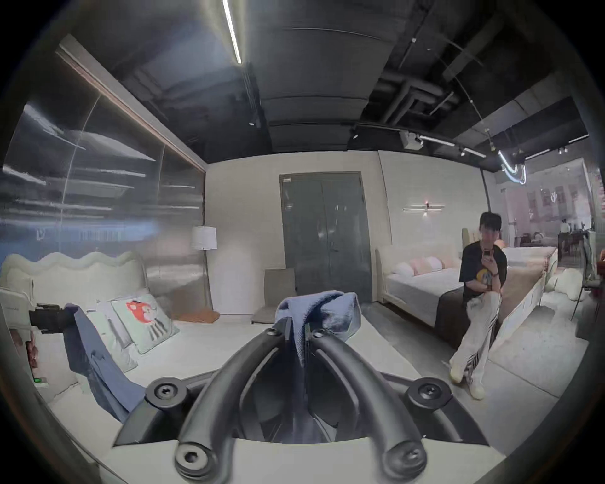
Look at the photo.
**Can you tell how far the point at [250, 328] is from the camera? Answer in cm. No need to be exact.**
The point at [250, 328] sits about 121 cm away.

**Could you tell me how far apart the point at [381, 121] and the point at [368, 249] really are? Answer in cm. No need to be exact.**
About 255 cm apart.

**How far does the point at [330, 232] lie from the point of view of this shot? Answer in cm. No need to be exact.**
Looks like 291 cm.

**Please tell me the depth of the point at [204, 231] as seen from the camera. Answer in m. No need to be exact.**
The point at [204, 231] sits about 2.04 m away.

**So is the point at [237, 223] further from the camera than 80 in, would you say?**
Yes.

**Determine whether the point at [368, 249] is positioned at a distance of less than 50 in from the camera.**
No.

